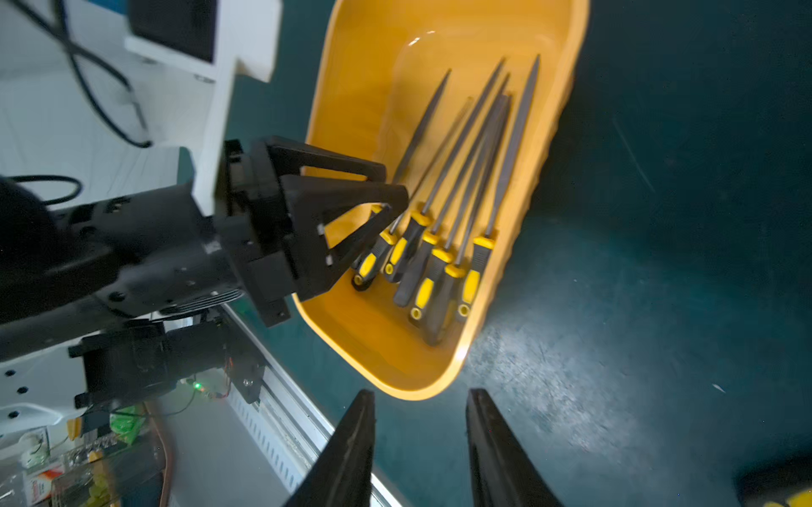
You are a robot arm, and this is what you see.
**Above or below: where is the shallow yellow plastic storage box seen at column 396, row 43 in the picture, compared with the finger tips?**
above

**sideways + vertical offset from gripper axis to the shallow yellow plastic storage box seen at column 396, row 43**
1.1 cm to the left, 12.5 cm up

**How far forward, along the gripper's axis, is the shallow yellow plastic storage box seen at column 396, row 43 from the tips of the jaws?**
~21.1 cm

